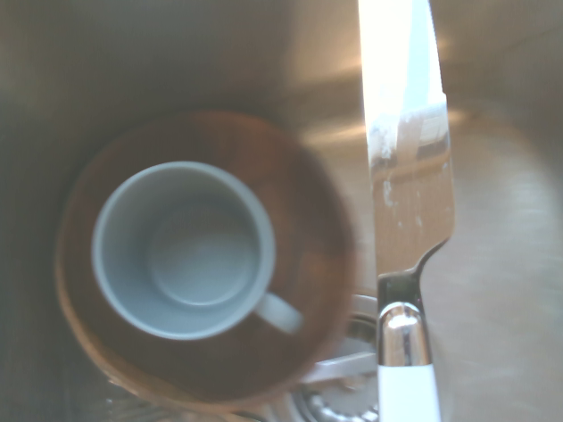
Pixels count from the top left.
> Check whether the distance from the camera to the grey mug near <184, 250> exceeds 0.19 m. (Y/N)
Y
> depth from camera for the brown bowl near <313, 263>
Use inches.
13.6 in
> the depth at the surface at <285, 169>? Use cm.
34.4 cm
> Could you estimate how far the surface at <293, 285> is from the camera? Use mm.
349 mm
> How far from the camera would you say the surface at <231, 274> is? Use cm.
34.0 cm
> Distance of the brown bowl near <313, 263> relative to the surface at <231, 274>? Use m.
0.053 m
